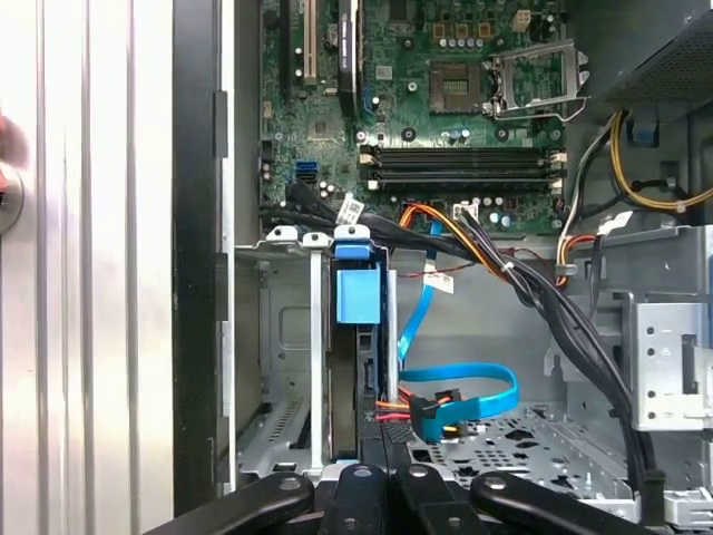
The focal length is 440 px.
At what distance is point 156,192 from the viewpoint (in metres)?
0.379

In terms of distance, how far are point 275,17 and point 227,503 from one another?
369 millimetres

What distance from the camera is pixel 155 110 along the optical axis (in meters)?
0.381

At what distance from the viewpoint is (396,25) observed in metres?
0.358

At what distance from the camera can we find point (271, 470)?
21.9 centimetres

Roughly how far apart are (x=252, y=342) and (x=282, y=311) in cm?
4.6

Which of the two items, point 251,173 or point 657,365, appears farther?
point 251,173

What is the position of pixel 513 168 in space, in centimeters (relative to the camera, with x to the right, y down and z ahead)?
(12.5, -8.1, 34.5)

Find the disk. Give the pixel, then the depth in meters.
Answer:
(365, 379), 0.219 meters

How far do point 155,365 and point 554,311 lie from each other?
31.7 centimetres

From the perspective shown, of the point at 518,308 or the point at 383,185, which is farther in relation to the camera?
the point at 518,308

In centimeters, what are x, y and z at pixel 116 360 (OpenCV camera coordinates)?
(-20.4, 7.6, 37.7)

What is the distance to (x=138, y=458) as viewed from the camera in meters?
0.376

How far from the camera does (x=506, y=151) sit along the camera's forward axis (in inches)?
13.66

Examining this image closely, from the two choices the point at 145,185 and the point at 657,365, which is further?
the point at 145,185

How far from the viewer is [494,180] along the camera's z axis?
1.061ft

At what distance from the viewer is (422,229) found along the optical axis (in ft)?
1.115

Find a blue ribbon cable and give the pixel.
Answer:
[488, 405]

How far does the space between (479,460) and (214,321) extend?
0.605 ft
